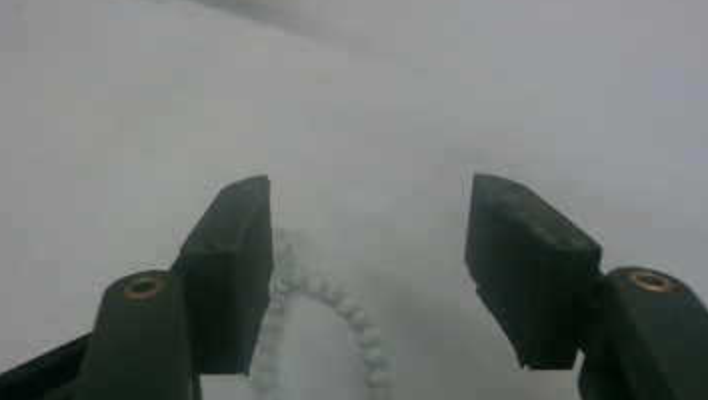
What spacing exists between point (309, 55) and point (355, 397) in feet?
0.453

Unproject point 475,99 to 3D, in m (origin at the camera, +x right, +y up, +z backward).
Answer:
(0.048, 0.040, -0.176)

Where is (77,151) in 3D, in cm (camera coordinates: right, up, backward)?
(-10.8, 1.9, -16.5)

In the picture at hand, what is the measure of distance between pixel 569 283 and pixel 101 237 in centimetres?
14.3

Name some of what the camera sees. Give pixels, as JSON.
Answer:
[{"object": "pale beaded bracelet", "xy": [321, 363]}]

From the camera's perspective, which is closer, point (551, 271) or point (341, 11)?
point (551, 271)

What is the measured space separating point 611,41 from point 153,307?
0.209 m

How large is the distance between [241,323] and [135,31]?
178mm

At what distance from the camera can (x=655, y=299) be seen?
6.8 cm

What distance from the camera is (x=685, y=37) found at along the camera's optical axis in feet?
0.634

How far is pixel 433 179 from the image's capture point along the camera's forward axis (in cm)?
15.7

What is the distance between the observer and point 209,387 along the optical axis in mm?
121

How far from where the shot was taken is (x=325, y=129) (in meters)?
0.169

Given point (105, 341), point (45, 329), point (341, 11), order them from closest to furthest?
point (105, 341) < point (45, 329) < point (341, 11)

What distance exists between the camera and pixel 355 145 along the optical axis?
16.5cm

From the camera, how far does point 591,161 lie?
0.161 m

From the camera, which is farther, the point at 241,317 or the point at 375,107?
the point at 375,107

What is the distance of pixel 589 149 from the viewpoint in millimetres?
164
